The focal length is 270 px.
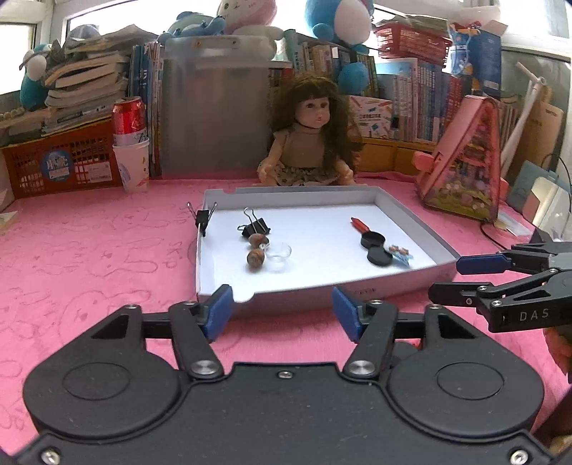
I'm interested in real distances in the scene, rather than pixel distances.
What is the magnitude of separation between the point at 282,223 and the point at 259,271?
0.369 ft

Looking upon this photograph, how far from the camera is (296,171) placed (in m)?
0.51

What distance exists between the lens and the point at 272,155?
493mm

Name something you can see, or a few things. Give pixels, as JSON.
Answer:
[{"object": "tray", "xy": [410, 209]}]

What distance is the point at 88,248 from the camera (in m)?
0.29

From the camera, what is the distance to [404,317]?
9.2 cm

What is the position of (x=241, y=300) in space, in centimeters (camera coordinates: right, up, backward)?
(-3.6, -6.2, -21.4)

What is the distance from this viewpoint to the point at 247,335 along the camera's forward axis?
21.4cm

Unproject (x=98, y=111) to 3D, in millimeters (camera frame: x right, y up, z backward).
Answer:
(-365, 223, -390)

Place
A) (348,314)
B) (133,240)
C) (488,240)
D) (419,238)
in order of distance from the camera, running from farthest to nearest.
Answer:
(488,240)
(419,238)
(133,240)
(348,314)

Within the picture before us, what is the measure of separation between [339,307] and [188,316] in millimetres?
71

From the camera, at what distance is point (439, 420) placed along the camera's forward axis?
37 mm

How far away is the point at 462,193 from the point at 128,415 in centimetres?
57.0

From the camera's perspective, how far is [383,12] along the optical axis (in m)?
0.59

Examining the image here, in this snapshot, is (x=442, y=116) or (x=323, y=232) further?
(x=442, y=116)

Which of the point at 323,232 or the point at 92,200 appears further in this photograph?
the point at 92,200

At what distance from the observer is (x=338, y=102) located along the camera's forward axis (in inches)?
18.08

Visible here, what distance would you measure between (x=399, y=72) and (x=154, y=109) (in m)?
0.59
